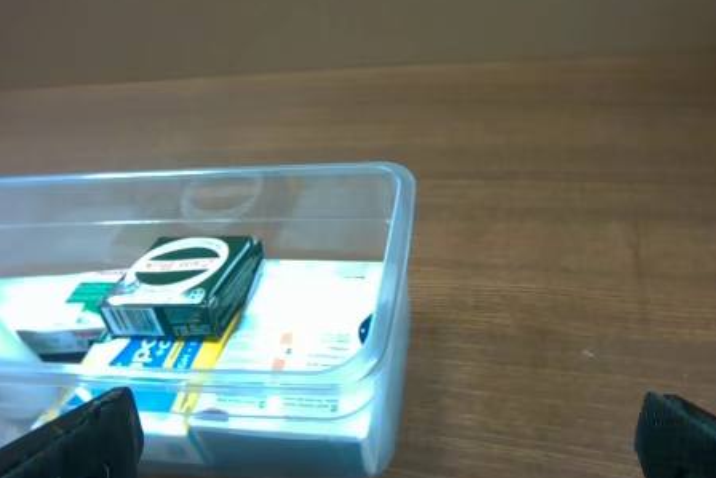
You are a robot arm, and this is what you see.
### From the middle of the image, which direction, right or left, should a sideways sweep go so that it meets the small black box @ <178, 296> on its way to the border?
left

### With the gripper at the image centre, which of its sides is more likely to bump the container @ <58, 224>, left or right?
left

